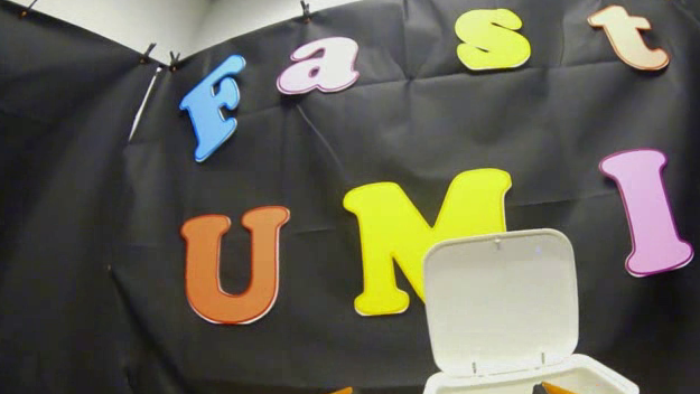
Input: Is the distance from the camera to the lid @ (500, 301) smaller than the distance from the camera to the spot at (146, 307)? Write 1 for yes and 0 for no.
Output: 1
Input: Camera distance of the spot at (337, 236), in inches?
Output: 28.8
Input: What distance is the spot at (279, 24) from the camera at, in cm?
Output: 97.1
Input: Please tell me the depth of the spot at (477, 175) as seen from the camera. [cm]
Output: 69.2
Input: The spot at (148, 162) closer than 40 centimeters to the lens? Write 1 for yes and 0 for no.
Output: 0
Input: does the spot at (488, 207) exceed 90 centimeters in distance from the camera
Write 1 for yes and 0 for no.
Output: 0
